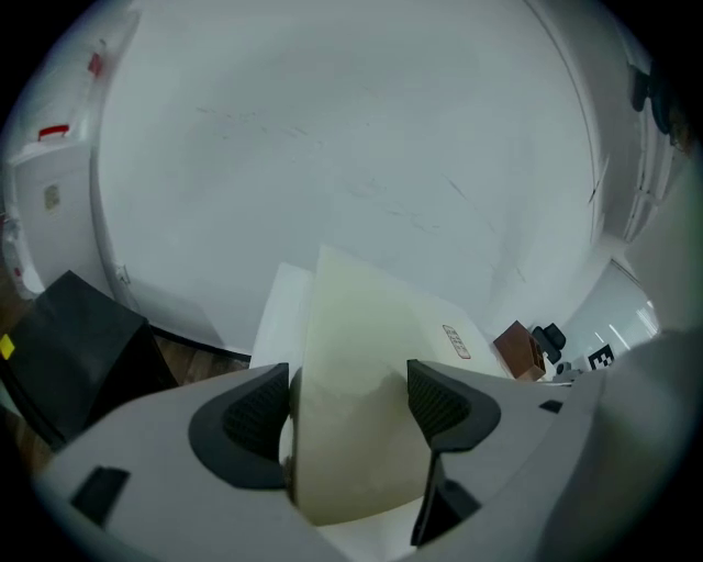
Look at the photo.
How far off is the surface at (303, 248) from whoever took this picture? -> 44.9 centimetres
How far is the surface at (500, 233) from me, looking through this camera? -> 52.6 centimetres
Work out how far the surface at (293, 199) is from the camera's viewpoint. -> 36.6 centimetres
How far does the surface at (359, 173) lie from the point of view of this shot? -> 35.6 centimetres
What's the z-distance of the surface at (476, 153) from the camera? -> 34.1 centimetres
